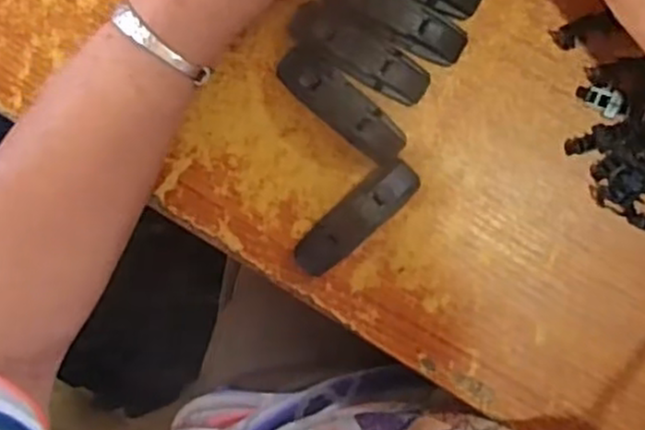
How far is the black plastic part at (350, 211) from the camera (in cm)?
37.2
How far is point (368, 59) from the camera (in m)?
0.353
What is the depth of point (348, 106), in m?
0.358
